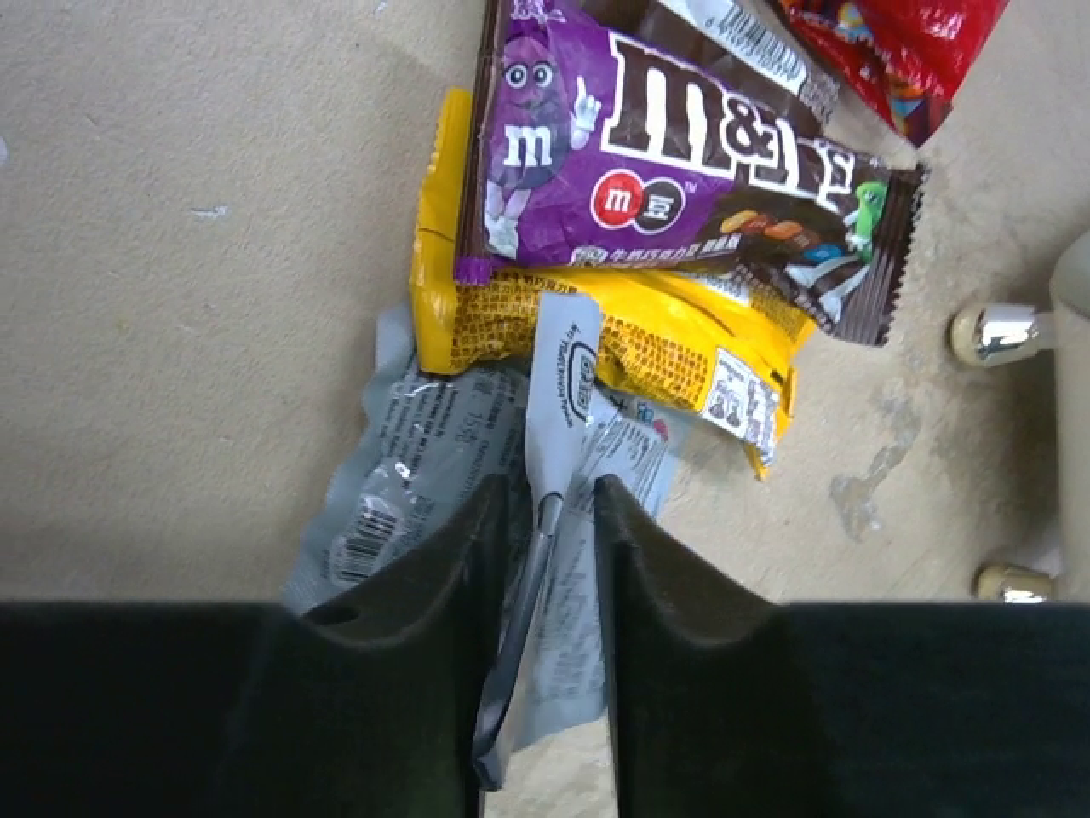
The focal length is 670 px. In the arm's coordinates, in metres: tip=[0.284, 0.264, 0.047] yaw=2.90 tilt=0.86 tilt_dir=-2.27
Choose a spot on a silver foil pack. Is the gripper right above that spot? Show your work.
Silver foil pack: at (418, 469)
Spot straight below the gripper: (551, 489)
Offset right in the image ~ -0.025 m
Offset up in the image ~ 0.003 m
Image right, in the arm's axes = (cos(yaw), sin(yaw)) = (cos(2.90), sin(2.90)) = (-0.971, 0.239)
Image up, in the arm's axes = (-sin(yaw), cos(yaw)) = (-0.239, -0.971)
Move = offset right * image right + offset up * image up = -0.025 * (-0.971, 0.239) + 0.003 * (-0.239, -0.971) = (0.024, -0.009) m
New position = tip + move = (0.284, 0.264) + (0.024, -0.009) = (0.308, 0.255) m
Length of the move = sqrt(0.024**2 + (-0.009)**2) = 0.026 m
Lined up (within 0.02 m)? 0.026 >= 0.02, so no
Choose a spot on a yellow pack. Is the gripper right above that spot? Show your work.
Yellow pack: at (631, 333)
Spot straight below the gripper: (551, 489)
Offset right in the image ~ 0.023 m
Offset up in the image ~ 0.033 m
Image right, in the arm's axes = (cos(yaw), sin(yaw)) = (cos(2.90), sin(2.90)) = (-0.971, 0.239)
Image up, in the arm's axes = (-sin(yaw), cos(yaw)) = (-0.239, -0.971)
Move = offset right * image right + offset up * image up = 0.023 * (-0.971, 0.239) + 0.033 * (-0.239, -0.971) = (-0.030, -0.027) m
New position = tip + move = (0.284, 0.264) + (-0.030, -0.027) = (0.254, 0.237) m
Length of the move = sqrt((-0.030)**2 + (-0.027)**2) = 0.040 m
Lined up (within 0.02 m)? 0.040 >= 0.02, so no
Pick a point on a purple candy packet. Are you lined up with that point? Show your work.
Purple candy packet: at (682, 145)
Spot straight below the gripper: (551, 489)
Offset right in the image ~ 0.020 m
Offset up in the image ~ 0.071 m
Image right, in the arm's axes = (cos(yaw), sin(yaw)) = (cos(2.90), sin(2.90)) = (-0.971, 0.239)
Image up, in the arm's axes = (-sin(yaw), cos(yaw)) = (-0.239, -0.971)
Move = offset right * image right + offset up * image up = 0.020 * (-0.971, 0.239) + 0.071 * (-0.239, -0.971) = (-0.036, -0.064) m
New position = tip + move = (0.284, 0.264) + (-0.036, -0.064) = (0.248, 0.200) m
Length of the move = sqrt((-0.036)**2 + (-0.064)**2) = 0.073 m
Lined up (within 0.02 m)? 0.073 >= 0.02, so no
